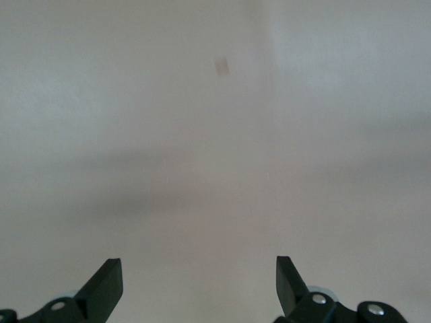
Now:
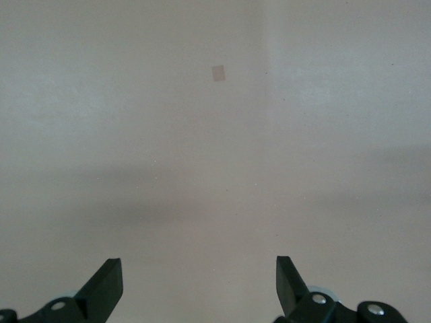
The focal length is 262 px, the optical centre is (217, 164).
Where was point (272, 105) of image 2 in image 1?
[279, 95]
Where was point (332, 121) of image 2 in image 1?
[341, 105]
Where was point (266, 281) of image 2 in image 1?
hidden
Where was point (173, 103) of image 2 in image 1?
[178, 102]
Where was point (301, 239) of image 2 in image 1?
[317, 225]
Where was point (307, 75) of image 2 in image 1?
[313, 60]
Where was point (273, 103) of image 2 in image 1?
[280, 93]
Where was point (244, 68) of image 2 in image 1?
[248, 59]
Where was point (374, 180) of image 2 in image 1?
[387, 161]
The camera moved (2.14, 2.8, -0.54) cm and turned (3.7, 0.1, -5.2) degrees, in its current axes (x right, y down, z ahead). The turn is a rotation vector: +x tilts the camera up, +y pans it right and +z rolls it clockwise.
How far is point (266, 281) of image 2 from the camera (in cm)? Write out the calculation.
In image 1: hidden, so can't triangulate
Estimated depth: about 59.4 cm
